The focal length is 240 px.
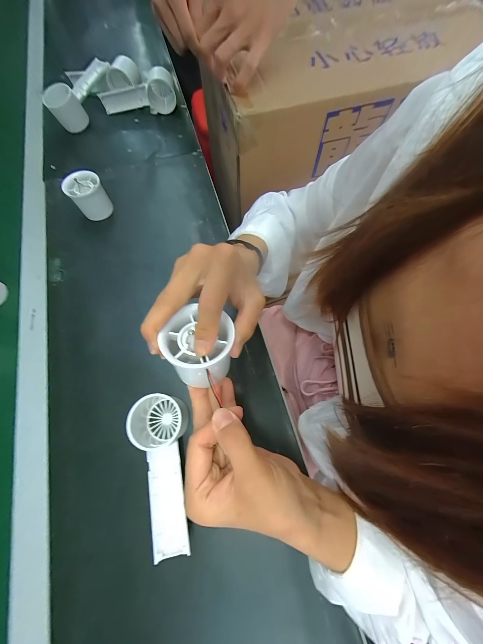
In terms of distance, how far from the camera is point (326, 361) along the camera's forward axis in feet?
1.29

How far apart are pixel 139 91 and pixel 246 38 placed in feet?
1.05

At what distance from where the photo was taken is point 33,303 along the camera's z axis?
0.36 m

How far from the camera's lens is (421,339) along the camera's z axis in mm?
159

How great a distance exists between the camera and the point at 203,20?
36.8 centimetres

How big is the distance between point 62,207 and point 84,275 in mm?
162

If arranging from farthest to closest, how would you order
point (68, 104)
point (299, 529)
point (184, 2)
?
point (68, 104) > point (184, 2) > point (299, 529)

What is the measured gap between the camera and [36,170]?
1.433 feet

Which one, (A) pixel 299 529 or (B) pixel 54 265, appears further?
(B) pixel 54 265

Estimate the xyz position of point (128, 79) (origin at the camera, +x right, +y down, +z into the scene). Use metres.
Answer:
(-0.247, -0.529, 0.517)

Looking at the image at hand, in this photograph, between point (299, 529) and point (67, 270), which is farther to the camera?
point (67, 270)

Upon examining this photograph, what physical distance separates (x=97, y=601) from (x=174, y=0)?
749mm

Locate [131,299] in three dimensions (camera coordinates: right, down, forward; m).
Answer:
(-0.174, -0.035, 0.377)

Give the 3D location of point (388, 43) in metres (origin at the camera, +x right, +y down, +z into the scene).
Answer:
(0.228, -0.432, 0.368)

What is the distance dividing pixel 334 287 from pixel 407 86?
354 mm

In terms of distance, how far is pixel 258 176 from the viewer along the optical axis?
1.423 feet

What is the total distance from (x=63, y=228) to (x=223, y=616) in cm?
58.7

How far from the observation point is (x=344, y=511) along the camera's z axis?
20.2cm

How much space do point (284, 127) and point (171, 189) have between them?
0.759 ft

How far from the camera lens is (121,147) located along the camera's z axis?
1.576ft

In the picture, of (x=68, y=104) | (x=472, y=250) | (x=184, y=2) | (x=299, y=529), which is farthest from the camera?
(x=68, y=104)

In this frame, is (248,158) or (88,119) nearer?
(248,158)

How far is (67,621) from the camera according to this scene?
24.9cm
